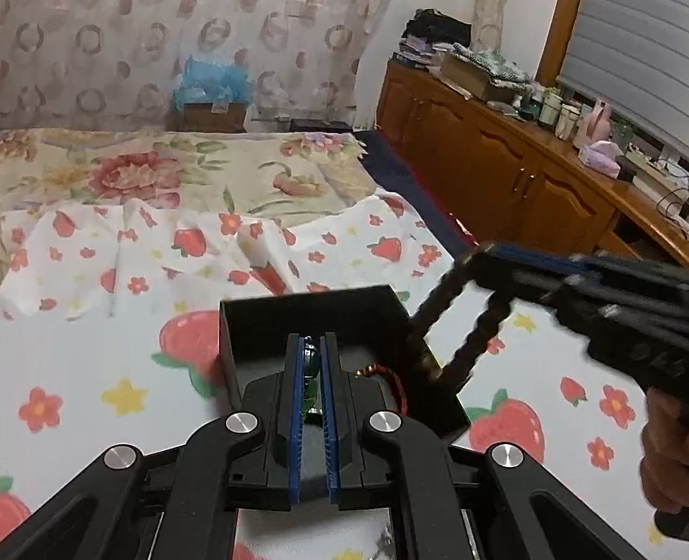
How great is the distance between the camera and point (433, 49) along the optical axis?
1.79 metres

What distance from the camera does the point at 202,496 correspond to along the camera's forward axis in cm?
5.9

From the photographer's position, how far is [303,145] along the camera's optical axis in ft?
4.18

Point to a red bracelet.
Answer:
[393,379]

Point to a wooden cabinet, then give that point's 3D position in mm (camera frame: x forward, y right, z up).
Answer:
[517,172], at (1418, 699, 414)

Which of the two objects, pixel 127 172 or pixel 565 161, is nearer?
pixel 127 172

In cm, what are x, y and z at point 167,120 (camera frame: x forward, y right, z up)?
(172.5, -89.5, 80.2)

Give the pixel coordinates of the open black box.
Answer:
(313, 318)

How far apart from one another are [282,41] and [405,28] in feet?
2.42

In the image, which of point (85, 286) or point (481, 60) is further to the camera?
point (481, 60)

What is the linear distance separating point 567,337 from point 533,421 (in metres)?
0.14

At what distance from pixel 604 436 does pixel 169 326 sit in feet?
1.35

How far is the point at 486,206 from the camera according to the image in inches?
62.85

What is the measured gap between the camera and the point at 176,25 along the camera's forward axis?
1.45m

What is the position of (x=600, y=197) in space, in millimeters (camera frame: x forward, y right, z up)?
(1119, 887, 259)

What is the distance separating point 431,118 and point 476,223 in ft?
1.97

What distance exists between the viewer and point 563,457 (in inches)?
10.86

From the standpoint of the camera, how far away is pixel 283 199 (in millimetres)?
1022

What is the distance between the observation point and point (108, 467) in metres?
0.06

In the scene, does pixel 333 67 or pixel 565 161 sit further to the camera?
pixel 333 67
